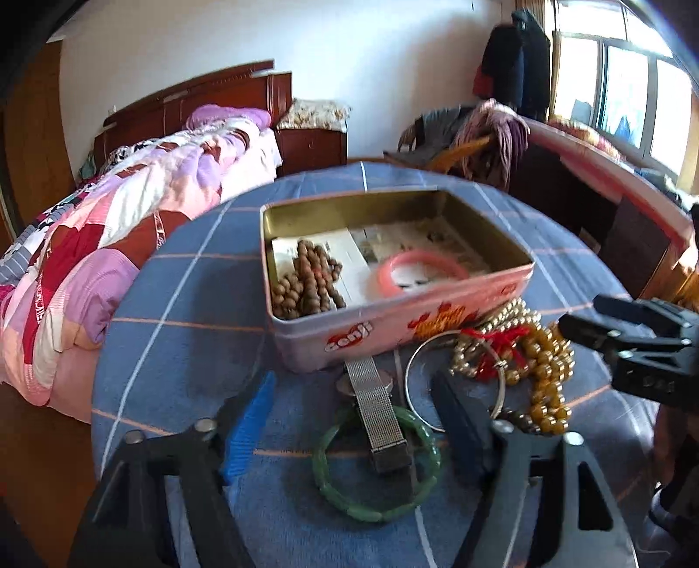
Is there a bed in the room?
Yes, on the left.
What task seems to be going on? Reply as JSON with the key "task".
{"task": "sorting jewellery into or out of a tin"}
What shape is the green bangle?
The green bangle is a round ring.
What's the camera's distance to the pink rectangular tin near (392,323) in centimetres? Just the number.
15.3
